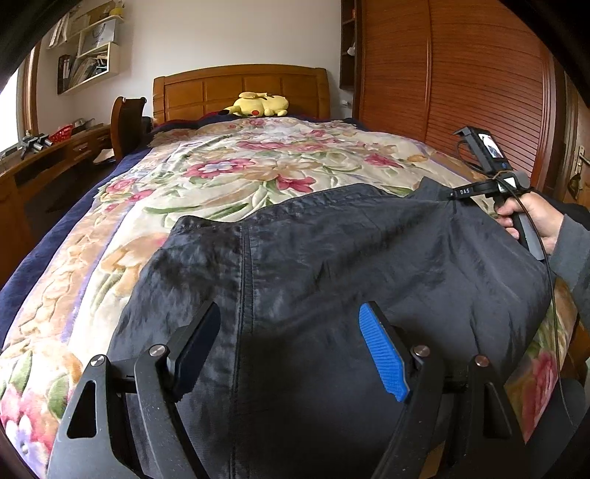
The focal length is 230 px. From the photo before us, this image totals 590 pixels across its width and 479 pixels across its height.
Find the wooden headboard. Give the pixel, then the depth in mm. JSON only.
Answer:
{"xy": [239, 88], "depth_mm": 1396}

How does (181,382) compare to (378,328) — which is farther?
(378,328)

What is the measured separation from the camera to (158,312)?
0.135 meters

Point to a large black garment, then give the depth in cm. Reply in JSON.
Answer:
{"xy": [331, 266], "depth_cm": 17.8}

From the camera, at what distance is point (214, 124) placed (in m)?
1.250

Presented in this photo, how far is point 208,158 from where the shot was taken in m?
0.688

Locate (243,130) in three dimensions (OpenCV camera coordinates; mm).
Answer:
(-266, -680, 1185)

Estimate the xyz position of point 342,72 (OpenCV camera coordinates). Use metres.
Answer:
(0.466, -1.543, 1.538)

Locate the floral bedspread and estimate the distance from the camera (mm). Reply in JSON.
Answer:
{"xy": [239, 173], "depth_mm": 538}

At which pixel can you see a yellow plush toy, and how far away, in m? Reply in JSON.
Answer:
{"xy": [258, 104], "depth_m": 1.331}

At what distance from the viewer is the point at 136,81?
3.723ft

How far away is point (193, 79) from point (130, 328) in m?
1.845

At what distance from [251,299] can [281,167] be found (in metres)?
0.503

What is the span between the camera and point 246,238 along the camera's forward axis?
0.718 ft

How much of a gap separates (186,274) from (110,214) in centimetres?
38.0

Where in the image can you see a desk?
(44, 154)

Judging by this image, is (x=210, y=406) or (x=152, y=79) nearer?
(x=210, y=406)

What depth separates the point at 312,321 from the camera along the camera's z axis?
5.49 inches

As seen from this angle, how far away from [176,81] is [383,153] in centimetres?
156.7

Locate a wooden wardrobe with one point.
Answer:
(461, 81)

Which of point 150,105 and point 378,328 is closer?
point 378,328

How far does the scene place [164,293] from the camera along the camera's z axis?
15.2cm

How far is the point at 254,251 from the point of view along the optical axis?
201 mm
